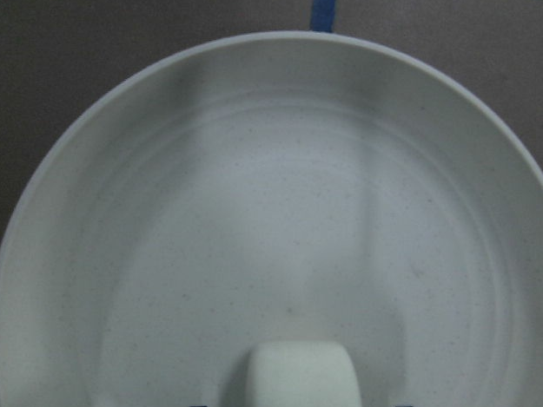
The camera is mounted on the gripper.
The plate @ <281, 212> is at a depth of 0.164 metres.
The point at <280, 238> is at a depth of 0.163 metres.
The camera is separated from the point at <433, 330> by 0.165 metres.
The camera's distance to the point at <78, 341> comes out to 0.155 metres.
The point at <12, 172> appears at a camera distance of 0.165 metres.
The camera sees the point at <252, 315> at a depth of 0.161 metres.
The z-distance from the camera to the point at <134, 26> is 0.169 metres.
